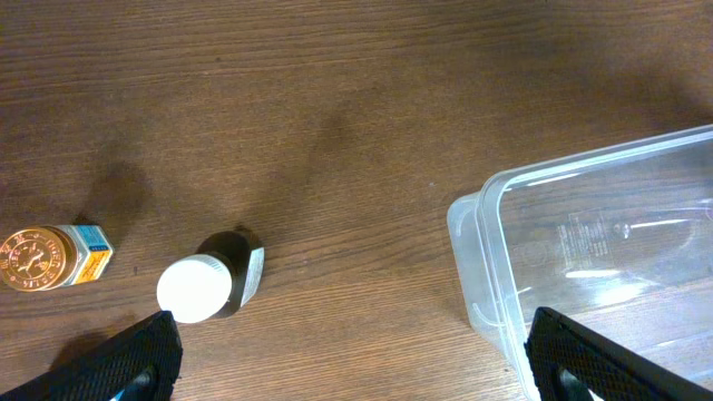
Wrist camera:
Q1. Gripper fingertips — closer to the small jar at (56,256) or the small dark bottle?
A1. the small dark bottle

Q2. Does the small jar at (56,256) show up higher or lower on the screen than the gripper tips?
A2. higher

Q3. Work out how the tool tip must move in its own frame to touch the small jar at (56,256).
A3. left: 18.2 cm, down: 5.3 cm, forward: 10.8 cm

